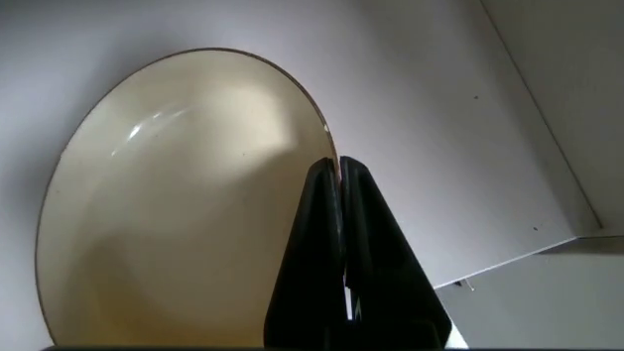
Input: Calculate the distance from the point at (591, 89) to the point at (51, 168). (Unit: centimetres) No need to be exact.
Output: 28cm
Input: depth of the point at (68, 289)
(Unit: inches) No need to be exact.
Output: 5in
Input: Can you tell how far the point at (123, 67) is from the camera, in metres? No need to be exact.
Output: 0.20m
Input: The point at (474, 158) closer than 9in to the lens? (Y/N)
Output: Y
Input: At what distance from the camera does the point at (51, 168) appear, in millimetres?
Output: 188mm
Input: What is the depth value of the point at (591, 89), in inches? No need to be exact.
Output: 6in
